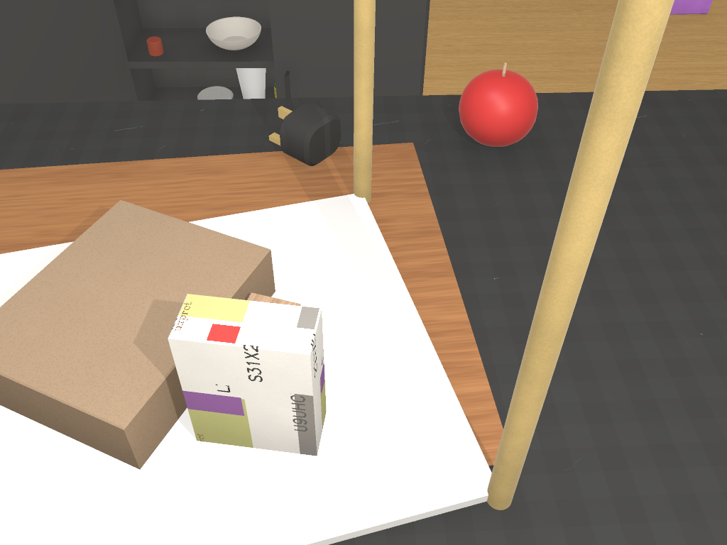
1. Please verify whether the lens is less than 60 centimeters from the box at pixel (117, 327).
Yes.
2. closest to cam between the surface at (57, 380) and the plug at pixel (308, 133)? Answer in a sentence.
In the depth comparison of the surface at (57, 380) and the plug at pixel (308, 133), the closer one is the surface at (57, 380).
3. Tell me the depth offset from the surface at (52, 519) to the surface at (135, 54). (in cm) Answer in a sentence.
The surface at (135, 54) sits deeper in the scene than the surface at (52, 519), by 125.1 centimeters.
4. The plug at pixel (308, 133) from the surface at (191, 397), distance in cm? Answer in a sentence.
A straight line from the plug at pixel (308, 133) to the surface at (191, 397) would be 24.6 centimeters long.
5. Check whether the distance from the camera to the surface at (668, 23) exceeds 100 centimeters.
Yes.
